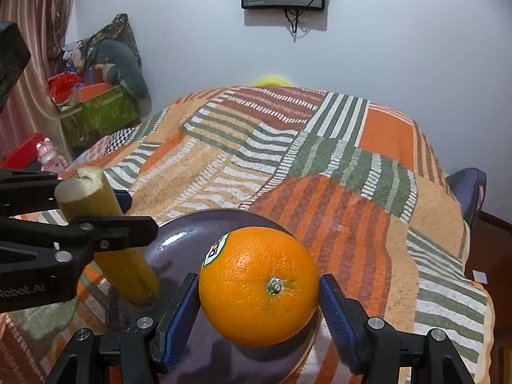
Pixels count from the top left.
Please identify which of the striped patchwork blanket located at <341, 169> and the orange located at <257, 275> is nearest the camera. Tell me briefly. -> the orange
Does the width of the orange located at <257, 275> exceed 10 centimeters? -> No.
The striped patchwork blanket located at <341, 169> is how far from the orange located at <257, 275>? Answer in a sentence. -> My estimate is 25.1 centimeters.
